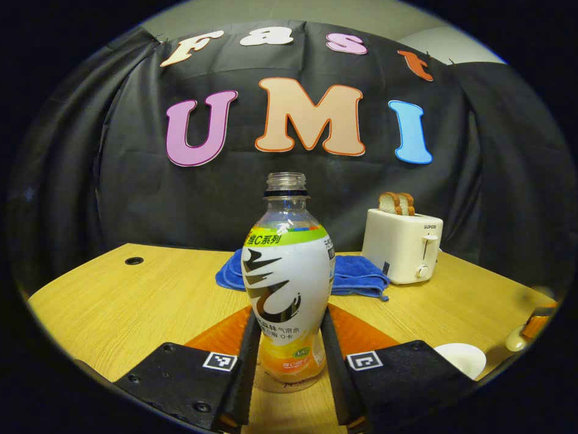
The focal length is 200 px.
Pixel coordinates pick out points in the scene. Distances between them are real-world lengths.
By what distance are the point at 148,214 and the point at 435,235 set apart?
0.817 m

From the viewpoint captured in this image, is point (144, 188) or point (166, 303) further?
point (144, 188)

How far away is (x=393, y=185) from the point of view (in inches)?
23.34

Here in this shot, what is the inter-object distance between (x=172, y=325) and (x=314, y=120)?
0.670 m

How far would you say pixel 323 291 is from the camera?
100 mm

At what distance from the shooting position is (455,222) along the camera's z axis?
570 mm

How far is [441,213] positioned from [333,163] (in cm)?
47.1

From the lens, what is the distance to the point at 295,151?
55.6 centimetres

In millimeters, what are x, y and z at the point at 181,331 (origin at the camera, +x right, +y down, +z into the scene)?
(-148, 176, 191)

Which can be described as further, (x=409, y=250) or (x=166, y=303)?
(x=409, y=250)

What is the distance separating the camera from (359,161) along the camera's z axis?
57.7 centimetres

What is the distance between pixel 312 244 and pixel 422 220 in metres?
0.331

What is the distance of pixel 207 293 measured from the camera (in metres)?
0.310

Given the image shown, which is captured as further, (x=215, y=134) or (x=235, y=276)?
(x=215, y=134)

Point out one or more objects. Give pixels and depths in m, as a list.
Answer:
- bottle (288, 290): 0.091 m

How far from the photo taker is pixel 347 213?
60.2cm

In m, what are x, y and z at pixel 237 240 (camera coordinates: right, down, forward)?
(-0.165, 0.085, 0.604)

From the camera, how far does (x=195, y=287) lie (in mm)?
325
